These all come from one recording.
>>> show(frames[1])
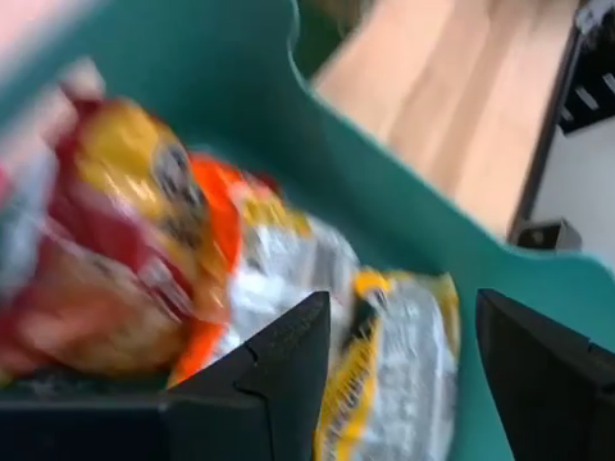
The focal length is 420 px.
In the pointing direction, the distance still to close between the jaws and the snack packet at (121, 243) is 1.2 in.
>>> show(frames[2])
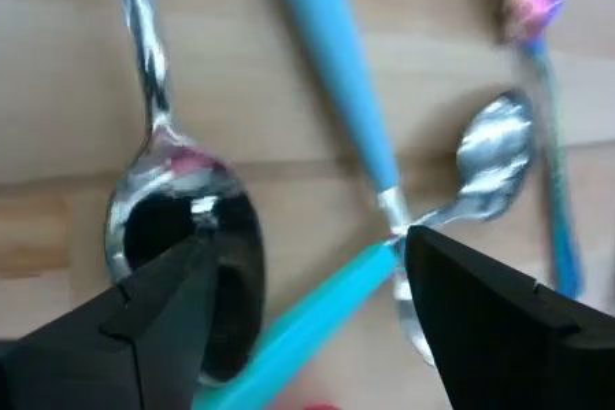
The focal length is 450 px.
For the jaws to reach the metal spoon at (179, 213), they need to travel 1.3 in to the left, 0.3 in up and 0.1 in forward.
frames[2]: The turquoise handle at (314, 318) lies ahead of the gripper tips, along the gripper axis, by 0.3 in.
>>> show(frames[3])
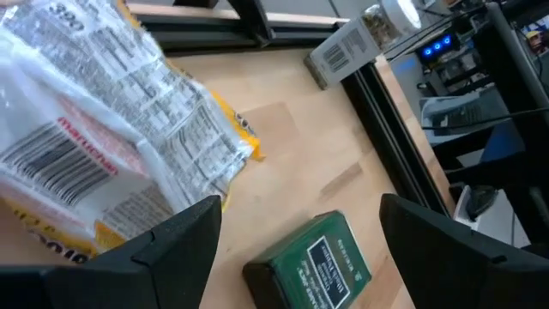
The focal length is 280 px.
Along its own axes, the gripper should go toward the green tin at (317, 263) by 0.6 in to the right and 2.8 in down.
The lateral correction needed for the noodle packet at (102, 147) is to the left.
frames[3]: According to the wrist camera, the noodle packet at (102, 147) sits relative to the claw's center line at 0.9 in up.
